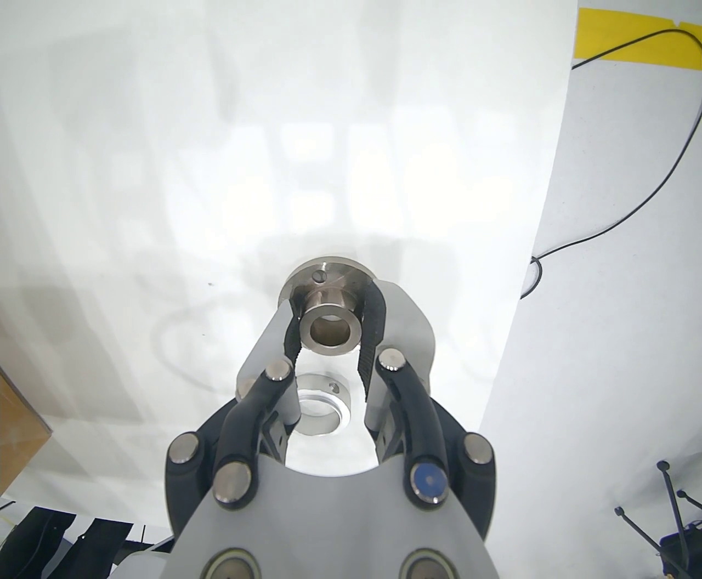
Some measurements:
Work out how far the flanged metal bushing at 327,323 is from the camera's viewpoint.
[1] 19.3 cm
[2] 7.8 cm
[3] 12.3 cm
[3] 12.3 cm
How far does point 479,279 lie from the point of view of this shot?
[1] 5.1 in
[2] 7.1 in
[1] 5.1 in
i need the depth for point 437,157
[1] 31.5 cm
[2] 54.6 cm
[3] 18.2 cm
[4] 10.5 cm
[4] 10.5 cm
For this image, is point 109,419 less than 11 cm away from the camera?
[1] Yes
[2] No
[2] No
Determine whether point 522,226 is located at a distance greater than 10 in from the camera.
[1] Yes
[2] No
[2] No
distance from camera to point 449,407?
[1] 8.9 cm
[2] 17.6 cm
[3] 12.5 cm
[2] 17.6 cm
